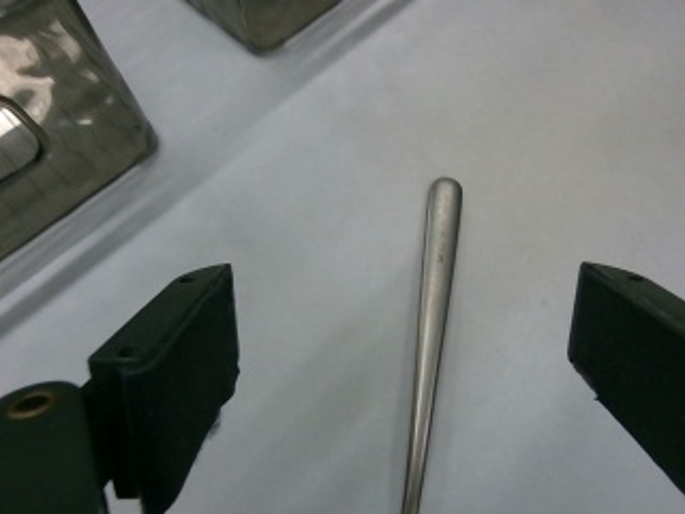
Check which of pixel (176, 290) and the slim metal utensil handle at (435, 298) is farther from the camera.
slim metal utensil handle at (435, 298)
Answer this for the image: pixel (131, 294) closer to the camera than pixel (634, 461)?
no
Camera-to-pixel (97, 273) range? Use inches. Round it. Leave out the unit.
7
